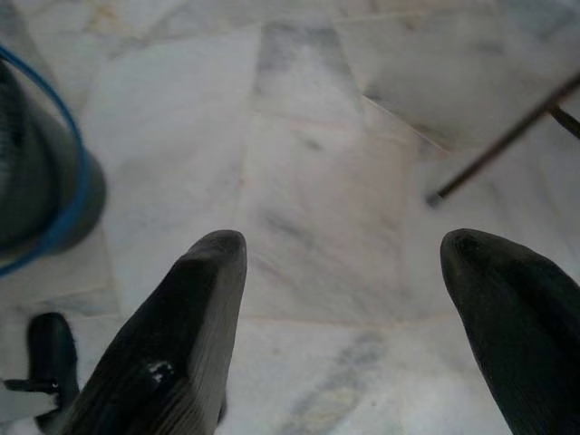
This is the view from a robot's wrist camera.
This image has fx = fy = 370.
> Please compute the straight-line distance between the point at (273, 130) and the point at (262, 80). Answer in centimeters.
10.5 centimeters
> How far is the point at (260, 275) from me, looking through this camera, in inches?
26.4 inches
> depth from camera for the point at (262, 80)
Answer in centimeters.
73.2 centimeters
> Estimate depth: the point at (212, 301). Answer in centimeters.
6.6 centimeters
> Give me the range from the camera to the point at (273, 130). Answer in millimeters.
718 millimeters
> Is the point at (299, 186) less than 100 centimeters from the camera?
Yes
